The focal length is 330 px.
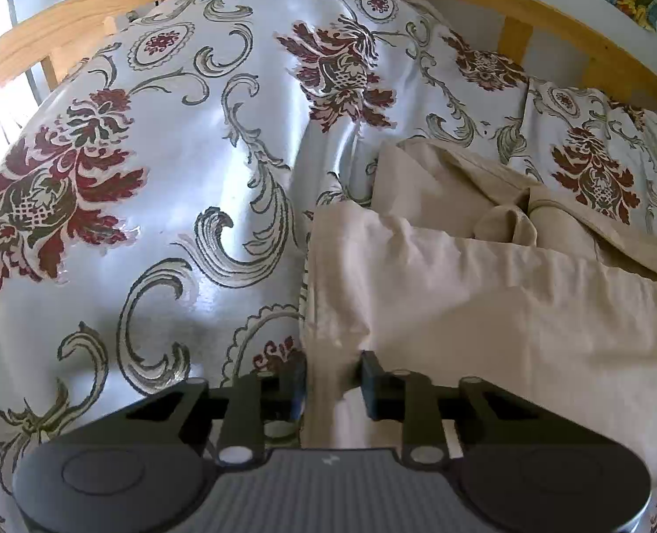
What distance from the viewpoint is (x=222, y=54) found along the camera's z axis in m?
0.239

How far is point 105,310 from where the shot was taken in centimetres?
13.5

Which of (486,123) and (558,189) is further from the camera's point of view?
(486,123)

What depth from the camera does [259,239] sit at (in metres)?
0.210

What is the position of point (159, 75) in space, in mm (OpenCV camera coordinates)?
(-145, -167, 219)

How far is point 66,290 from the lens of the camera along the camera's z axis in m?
0.126

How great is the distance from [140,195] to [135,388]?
4.47 inches

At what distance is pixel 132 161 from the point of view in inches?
7.16

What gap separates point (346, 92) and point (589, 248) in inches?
9.94

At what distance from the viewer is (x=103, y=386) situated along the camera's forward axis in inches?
4.60

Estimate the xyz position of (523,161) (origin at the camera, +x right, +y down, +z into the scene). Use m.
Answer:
(0.216, -0.119, 0.303)

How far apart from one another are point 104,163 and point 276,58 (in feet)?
0.580

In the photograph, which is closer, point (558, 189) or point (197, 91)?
point (197, 91)

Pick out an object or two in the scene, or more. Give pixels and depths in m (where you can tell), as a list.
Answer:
- floral bedspread (152, 187): 0.180 m
- wooden bed rail (570, 34)
- beige garment (482, 293)

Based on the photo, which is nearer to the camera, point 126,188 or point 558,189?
point 126,188

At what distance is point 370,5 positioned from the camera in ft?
1.092

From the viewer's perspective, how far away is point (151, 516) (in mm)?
36

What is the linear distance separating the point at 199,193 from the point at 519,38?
568 millimetres
